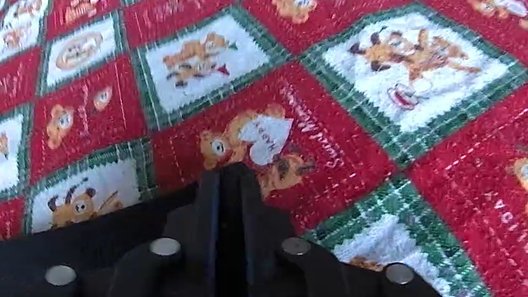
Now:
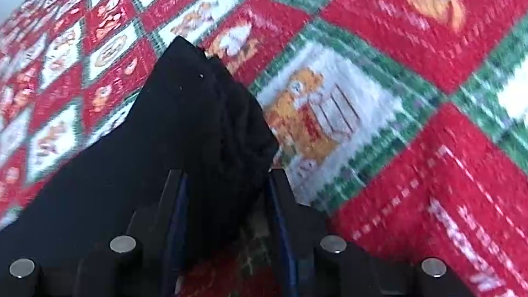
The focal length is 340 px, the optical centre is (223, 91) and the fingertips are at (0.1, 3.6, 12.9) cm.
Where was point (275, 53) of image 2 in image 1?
[333, 209]
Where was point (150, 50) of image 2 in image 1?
[131, 82]
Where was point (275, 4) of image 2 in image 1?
[333, 103]
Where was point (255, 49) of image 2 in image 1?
[298, 177]
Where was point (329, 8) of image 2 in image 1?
[421, 164]
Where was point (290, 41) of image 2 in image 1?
[359, 196]
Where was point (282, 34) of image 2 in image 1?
[344, 173]
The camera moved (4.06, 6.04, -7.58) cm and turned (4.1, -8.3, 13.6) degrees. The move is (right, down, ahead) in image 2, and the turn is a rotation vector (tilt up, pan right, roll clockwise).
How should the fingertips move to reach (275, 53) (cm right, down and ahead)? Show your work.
In image 1: (333, 209)
Lens distortion: significant, but it mostly cancels in the depth
Without the rotation = (333, 209) rotated by (-4.1, 8.3, -13.6) degrees = (425, 207)
Shift in y = 207 - 53 = 154 px
Pixels from centre = 207 - 91 = 116 px
Depth = (focal length * move down - pixels from centre * move ahead) / shift = (340 * 6.04 - 116 * (-7.58)) / 154 = (2053.6 - (-879.28)) / 154 = 2932.88 / 154 = 19.0 cm
Right of the camera = (x - centre x) * depth / focal length = (275 - 223) * 19.0 / 340 = 2.9 cm
Down from the camera = (y - centre y) * depth / focal length = (53 - 91) * 19.0 / 340 = -2.1 cm
From the fingertips = (right, down, depth) - fingertips = (2.9, -2.1, 19.0) - (0.1, 3.6, 12.9) = (2.8, -5.7, 6.1) cm
If I closed now, would that point be between the fingertips? no
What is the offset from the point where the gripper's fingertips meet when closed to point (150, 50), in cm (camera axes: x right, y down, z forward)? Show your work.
In image 1: (131, 82)
Lens distortion: small
Without the rotation = (131, 82) rotated by (-4.1, 8.3, -13.6) degrees = (185, 122)
Shift in y = 122 - 50 = 72 px
Pixels from centre = 122 - 91 = 31 px
Depth = (focal length * move down - pixels from centre * move ahead) / shift = (340 * 6.04 - 31 * (-7.58)) / 72 = (2053.6 - (-234.98)) / 72 = 2288.58 / 72 = 31.8 cm
Right of the camera ~ -7.0 cm
Down from the camera ~ -3.9 cm
From the fingertips = (right, down, depth) - fingertips = (-7.0, -3.9, 31.8) - (0.1, 3.6, 12.9) = (-7.1, -7.5, 18.9) cm
If I closed now, would that point be between the fingertips? no
